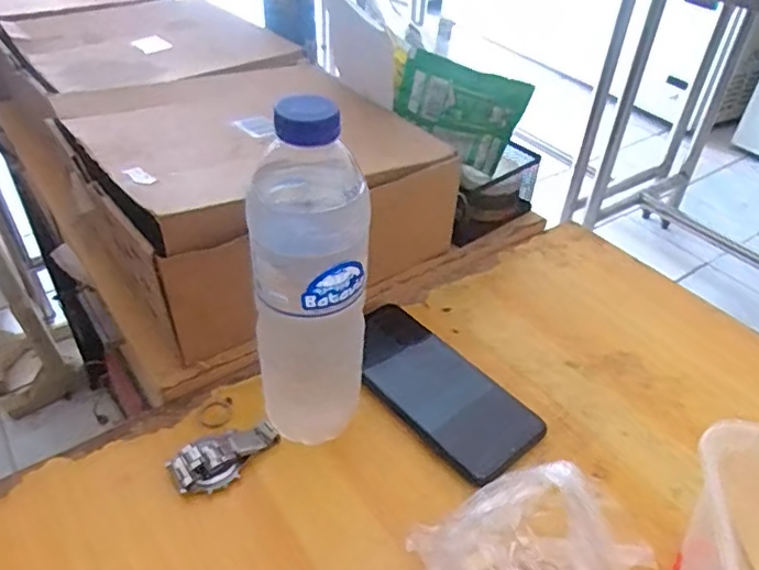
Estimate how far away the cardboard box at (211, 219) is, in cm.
53.0
